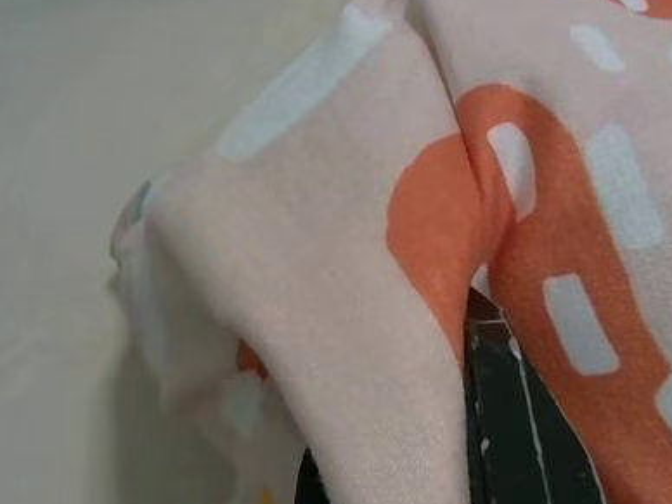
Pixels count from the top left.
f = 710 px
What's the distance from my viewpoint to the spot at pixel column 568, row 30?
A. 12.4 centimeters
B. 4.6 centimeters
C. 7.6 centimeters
A
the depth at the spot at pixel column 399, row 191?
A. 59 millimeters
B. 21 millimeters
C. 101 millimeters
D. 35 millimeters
C
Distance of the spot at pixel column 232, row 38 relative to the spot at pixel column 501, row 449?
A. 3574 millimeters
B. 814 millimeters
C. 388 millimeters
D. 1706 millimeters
B
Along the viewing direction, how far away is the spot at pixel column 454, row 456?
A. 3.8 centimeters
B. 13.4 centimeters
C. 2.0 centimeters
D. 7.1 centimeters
D
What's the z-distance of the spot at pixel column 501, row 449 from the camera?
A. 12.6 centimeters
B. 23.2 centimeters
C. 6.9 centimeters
C
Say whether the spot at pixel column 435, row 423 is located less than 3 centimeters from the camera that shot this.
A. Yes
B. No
B
